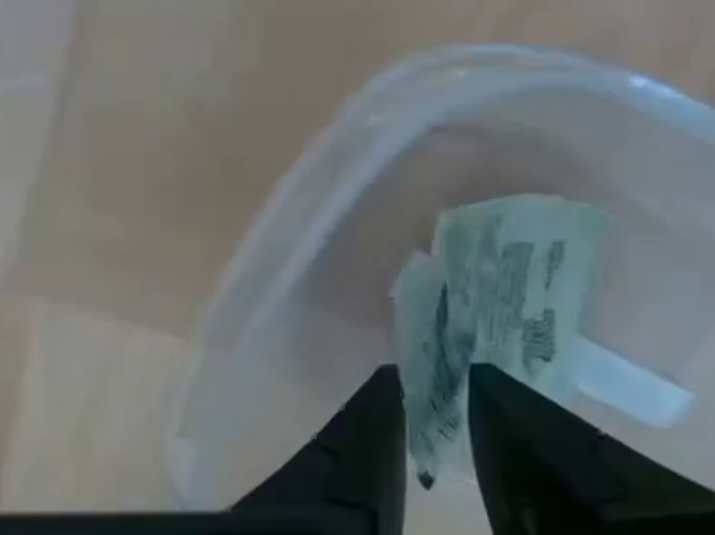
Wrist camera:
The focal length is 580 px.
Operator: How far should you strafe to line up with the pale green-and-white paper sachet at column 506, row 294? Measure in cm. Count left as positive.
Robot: -1.4
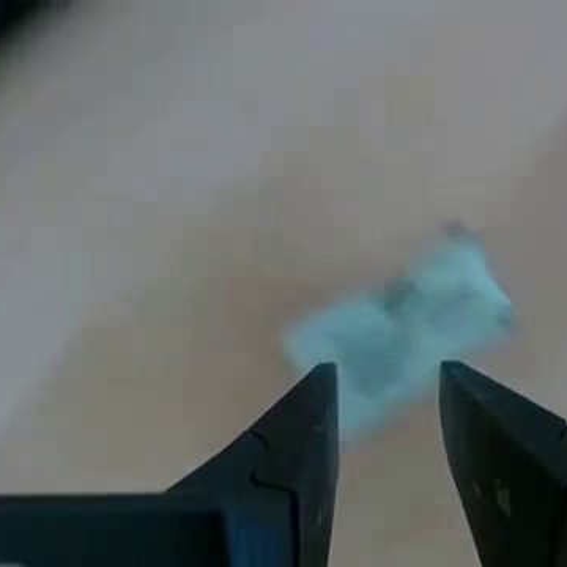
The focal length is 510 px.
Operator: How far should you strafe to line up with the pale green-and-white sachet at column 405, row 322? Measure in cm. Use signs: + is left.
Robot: -0.8
